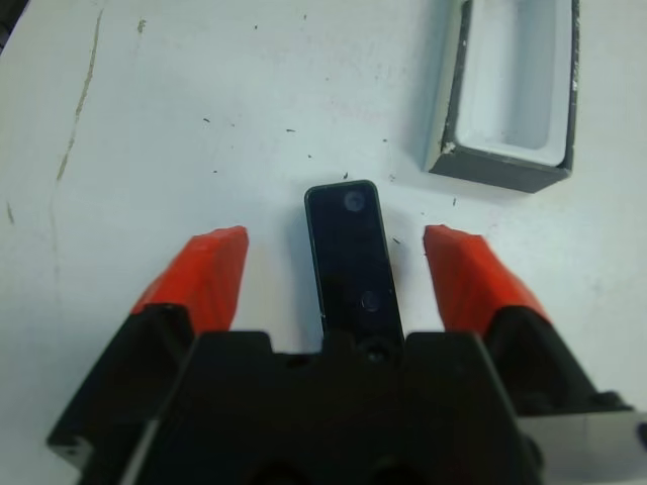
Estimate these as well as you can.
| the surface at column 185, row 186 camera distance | 12.4 cm |
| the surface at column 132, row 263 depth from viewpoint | 12.0 cm |
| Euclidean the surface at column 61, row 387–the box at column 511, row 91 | 22.1 cm |
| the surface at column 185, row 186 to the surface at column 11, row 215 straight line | 7.2 cm |
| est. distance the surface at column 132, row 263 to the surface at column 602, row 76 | 22.5 cm |
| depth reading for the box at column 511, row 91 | 13.2 cm |
